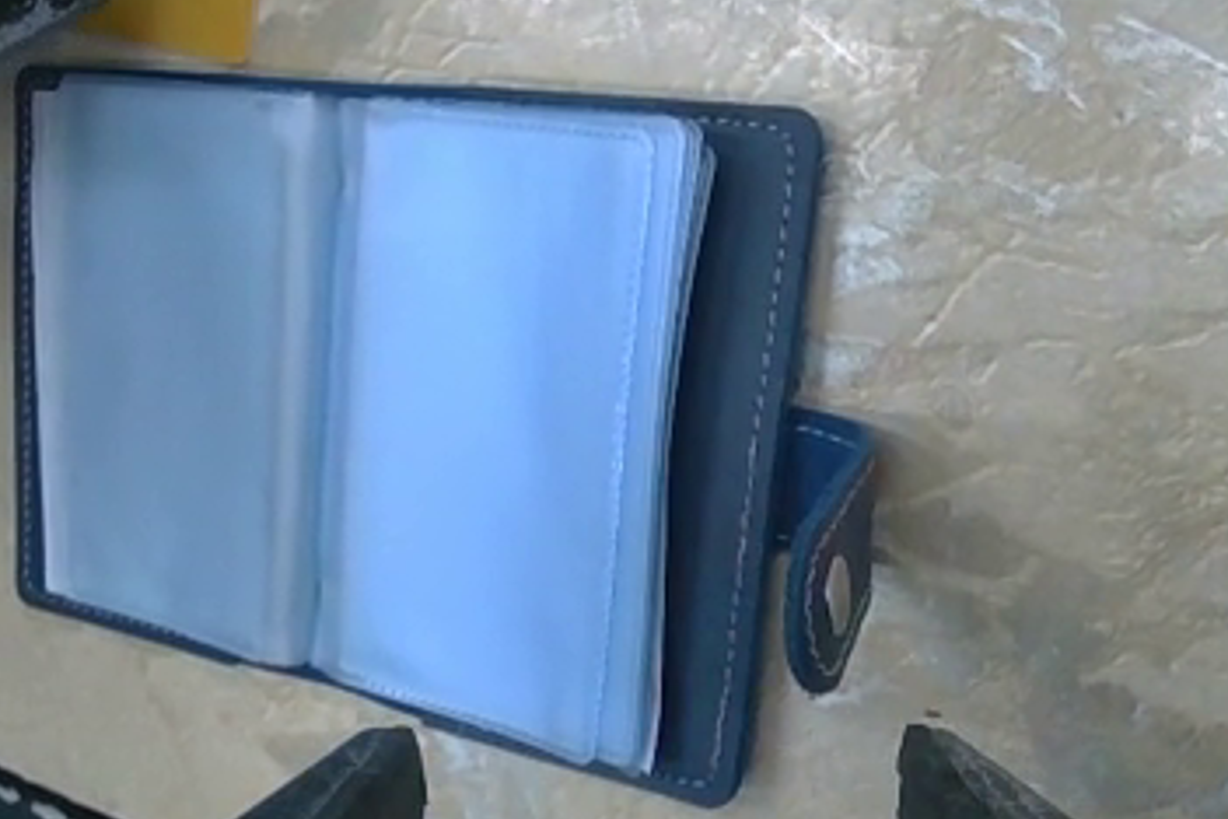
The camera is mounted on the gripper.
Input: If a pan meant to centre the navy bifold card holder located at x=407, y=414 went the wrong way, which edge of the view would the navy bifold card holder located at x=407, y=414 drift toward, right or left?
Output: left
Input: If you had to point to where the navy bifold card holder located at x=407, y=414 isn't, would you point left or right of centre?
Output: right
